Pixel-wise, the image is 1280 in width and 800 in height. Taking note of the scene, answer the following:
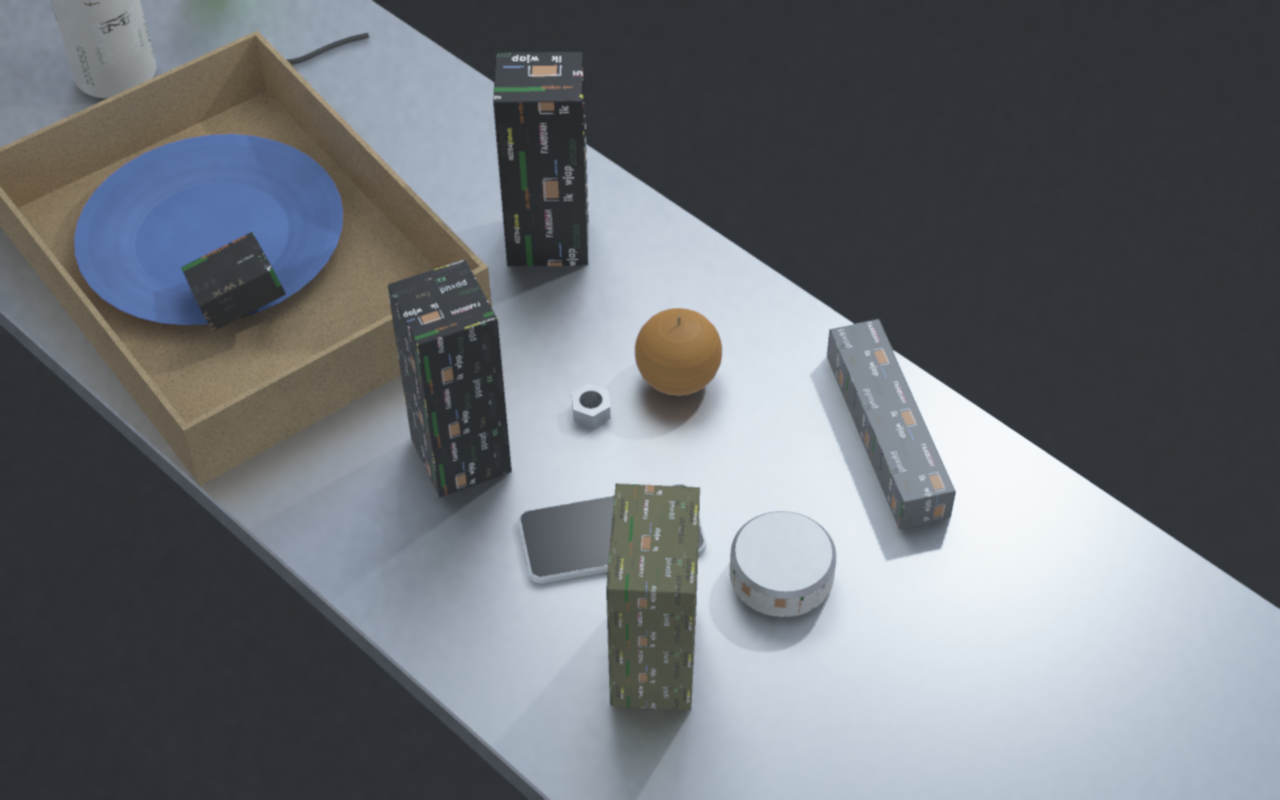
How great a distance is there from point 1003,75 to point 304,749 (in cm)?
169.9

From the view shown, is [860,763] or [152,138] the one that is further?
[152,138]

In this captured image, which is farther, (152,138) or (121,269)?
(152,138)

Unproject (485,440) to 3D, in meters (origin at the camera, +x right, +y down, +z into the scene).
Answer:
(-0.127, 0.033, 1.592)

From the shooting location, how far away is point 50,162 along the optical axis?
1.829 meters

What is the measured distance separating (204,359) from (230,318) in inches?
1.97

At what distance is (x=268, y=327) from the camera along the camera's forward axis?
1.741 m

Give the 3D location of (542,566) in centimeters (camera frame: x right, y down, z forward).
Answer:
(-7.9, 13.5, 156.8)

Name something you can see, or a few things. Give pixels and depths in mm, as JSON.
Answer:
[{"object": "box", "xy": [451, 376], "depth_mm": 1515}]

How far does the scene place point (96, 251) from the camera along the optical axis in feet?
5.849

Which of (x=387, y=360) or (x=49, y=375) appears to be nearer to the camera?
(x=387, y=360)

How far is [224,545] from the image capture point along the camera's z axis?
107.88 inches

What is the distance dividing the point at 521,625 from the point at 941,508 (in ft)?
1.173

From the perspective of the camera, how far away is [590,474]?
1.638 metres

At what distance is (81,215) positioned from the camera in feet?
5.926

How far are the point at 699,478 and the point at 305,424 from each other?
34.3 cm

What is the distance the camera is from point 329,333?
1.736 meters

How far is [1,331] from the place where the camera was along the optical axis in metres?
2.999
